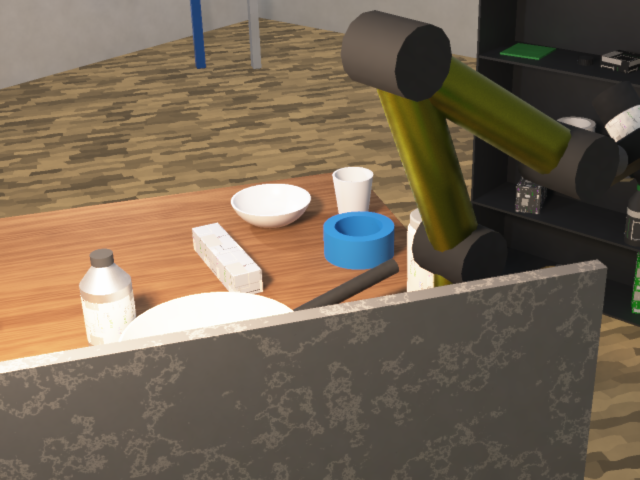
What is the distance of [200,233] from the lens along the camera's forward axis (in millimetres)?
1550

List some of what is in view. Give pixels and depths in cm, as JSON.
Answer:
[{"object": "bottle", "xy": [106, 299], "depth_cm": 126.7}]

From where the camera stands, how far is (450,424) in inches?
42.42

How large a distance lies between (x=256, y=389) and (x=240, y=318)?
0.37m

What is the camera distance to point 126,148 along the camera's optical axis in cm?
378.4

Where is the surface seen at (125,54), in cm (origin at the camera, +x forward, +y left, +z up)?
(502.2, 99.8, 95.2)

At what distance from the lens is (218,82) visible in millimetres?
4531

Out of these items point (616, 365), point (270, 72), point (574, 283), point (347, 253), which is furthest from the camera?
point (270, 72)

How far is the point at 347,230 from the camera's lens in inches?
62.08

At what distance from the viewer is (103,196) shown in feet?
11.05

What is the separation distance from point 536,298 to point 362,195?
628mm

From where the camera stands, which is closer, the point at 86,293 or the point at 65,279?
the point at 86,293

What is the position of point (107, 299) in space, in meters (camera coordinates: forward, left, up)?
(1.267, 0.275, -0.077)

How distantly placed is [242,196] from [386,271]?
42.2 cm

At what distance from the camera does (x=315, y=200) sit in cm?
174.9

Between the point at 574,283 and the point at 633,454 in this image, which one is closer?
the point at 574,283

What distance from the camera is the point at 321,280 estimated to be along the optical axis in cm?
147.9

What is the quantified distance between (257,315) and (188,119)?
2830mm
